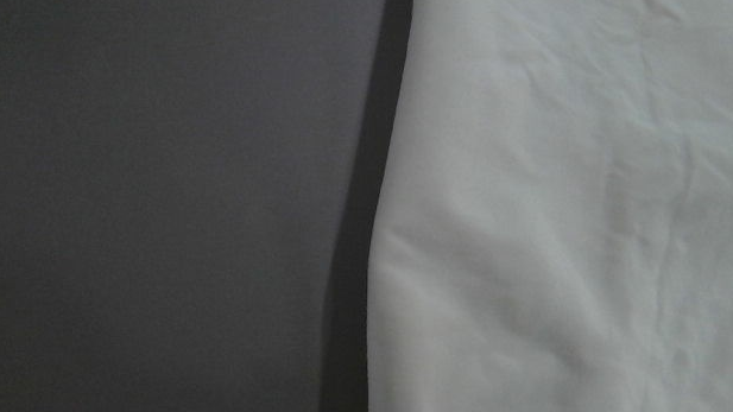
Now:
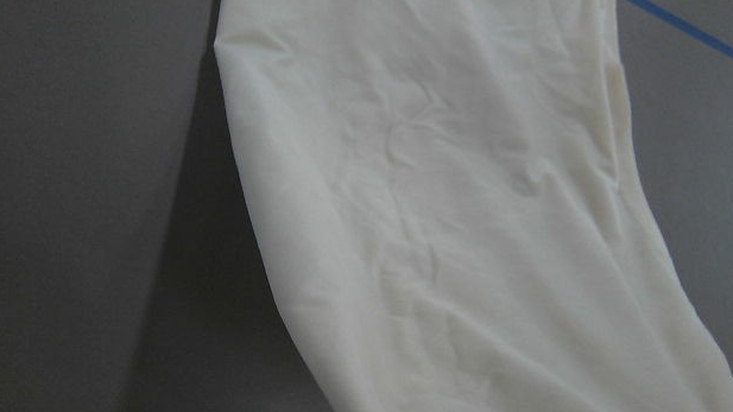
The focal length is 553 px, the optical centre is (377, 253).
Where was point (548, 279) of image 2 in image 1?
out of view
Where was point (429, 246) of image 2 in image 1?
out of view
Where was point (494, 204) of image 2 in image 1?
out of view
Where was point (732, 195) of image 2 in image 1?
out of view
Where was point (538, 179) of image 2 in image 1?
out of view
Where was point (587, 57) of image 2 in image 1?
out of view
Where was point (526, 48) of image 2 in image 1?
out of view
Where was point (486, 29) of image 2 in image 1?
out of view
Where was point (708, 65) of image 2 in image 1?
out of view
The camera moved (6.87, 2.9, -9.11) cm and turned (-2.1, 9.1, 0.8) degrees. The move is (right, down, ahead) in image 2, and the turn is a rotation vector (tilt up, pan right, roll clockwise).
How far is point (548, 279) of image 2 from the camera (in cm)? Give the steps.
In image 1: out of view, so can't triangulate
Estimated depth ≈ 31.9 cm
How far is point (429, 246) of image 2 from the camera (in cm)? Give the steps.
In image 1: out of view, so can't triangulate
Estimated depth ≈ 29.1 cm
